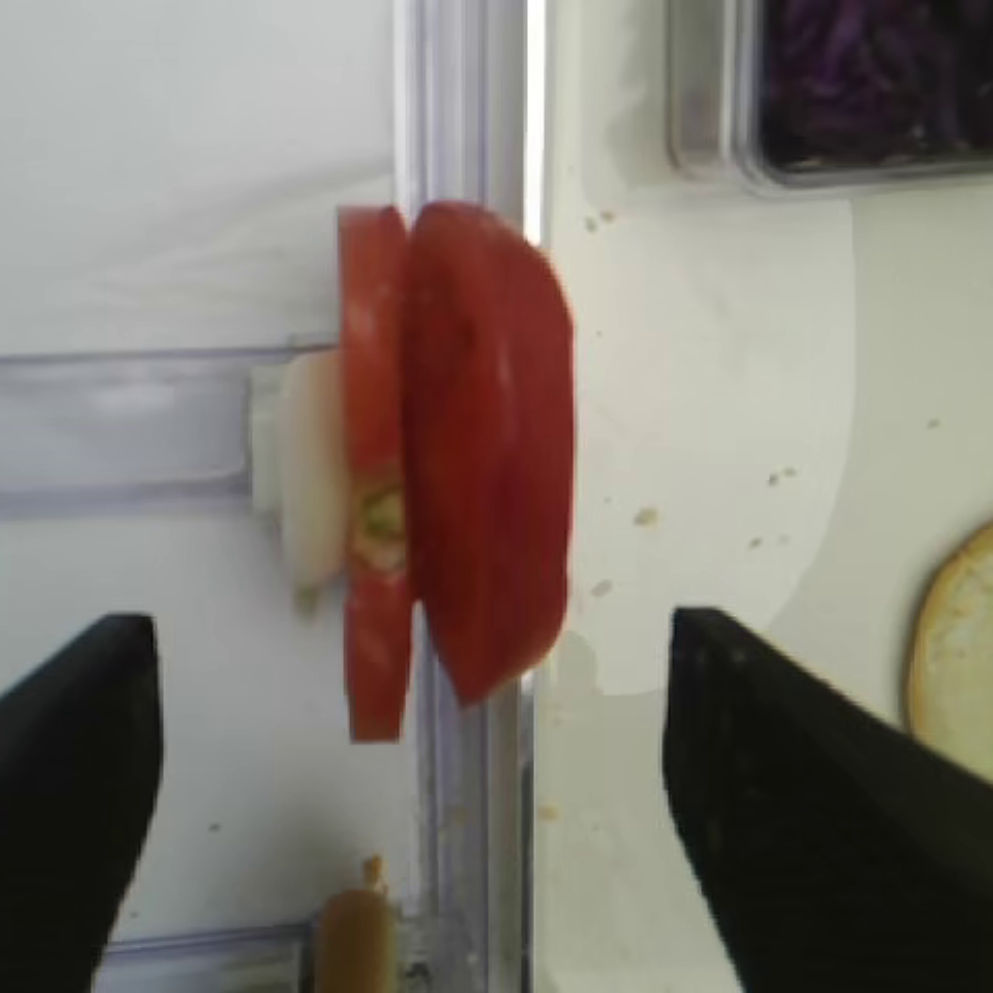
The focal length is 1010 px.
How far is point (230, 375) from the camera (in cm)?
21.9
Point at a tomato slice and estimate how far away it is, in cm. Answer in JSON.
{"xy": [485, 346], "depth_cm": 15.3}
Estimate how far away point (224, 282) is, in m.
0.215
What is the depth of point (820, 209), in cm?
22.3
